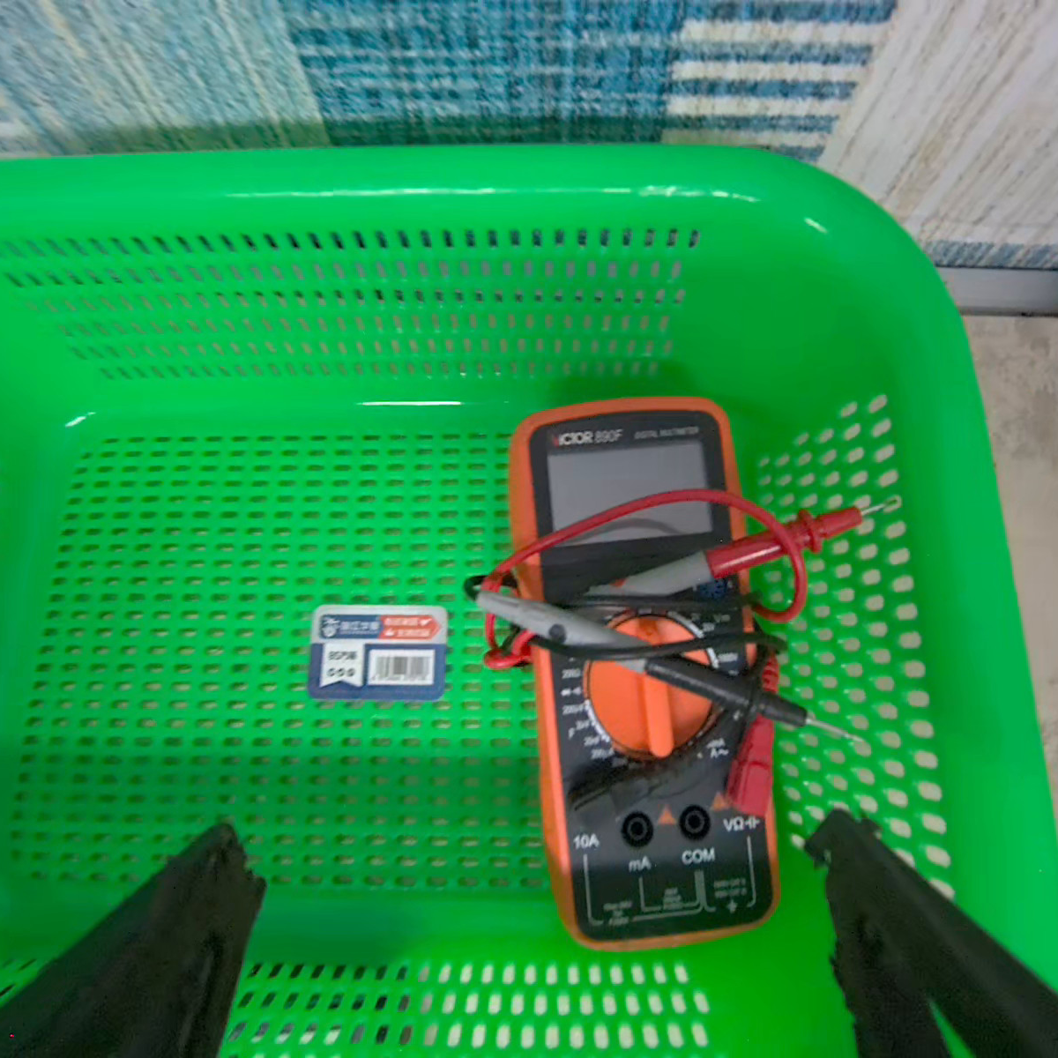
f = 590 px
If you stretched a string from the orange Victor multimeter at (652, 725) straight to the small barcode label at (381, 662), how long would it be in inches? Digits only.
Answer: 4.4
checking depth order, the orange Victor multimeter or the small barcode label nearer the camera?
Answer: orange Victor multimeter
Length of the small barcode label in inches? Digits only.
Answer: 2.2
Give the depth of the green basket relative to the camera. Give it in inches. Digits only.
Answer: 7.2
